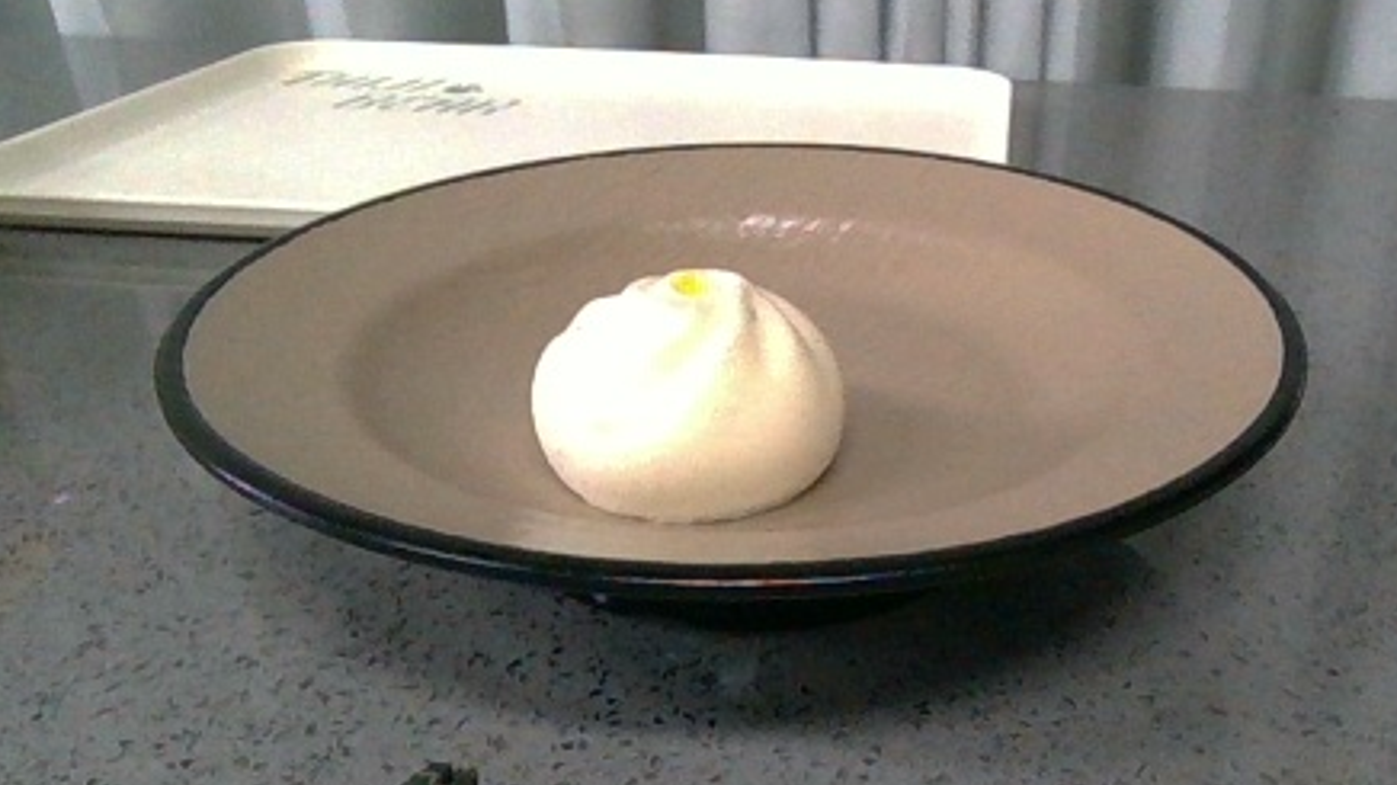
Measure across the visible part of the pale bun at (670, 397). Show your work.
Actual size ≈ 5.7 cm
Endpoints: (530, 397), (844, 397)
Size in pixels = 844 - 530 = 314 px
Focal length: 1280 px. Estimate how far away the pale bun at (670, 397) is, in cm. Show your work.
Depth = focal length × actual size / size in pixels = 1280 × 5.7 / 314 = 23.2 cm
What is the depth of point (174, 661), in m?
0.23
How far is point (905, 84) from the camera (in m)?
0.62
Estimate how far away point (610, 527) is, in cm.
19.7
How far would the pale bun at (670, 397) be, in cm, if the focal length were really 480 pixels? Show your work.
Depth = focal length × actual size / size in pixels = 480 × 5.7 / 314 = 8.7 cm
